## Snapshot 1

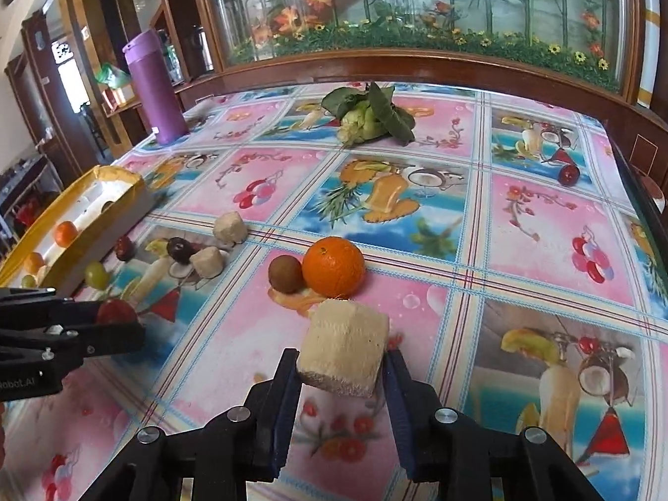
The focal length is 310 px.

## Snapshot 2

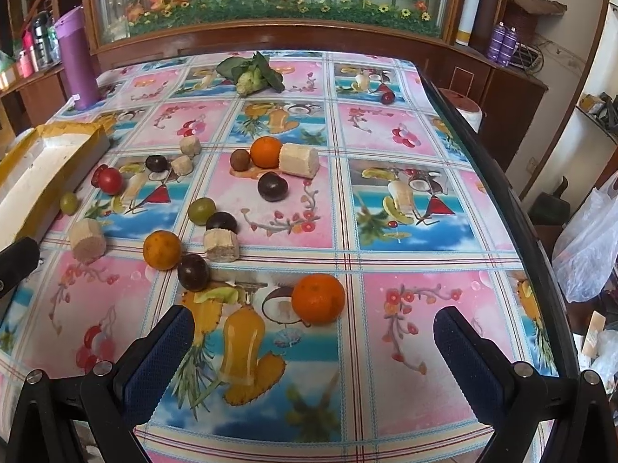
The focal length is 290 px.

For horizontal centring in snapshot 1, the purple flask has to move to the right.
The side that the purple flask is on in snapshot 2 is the right.
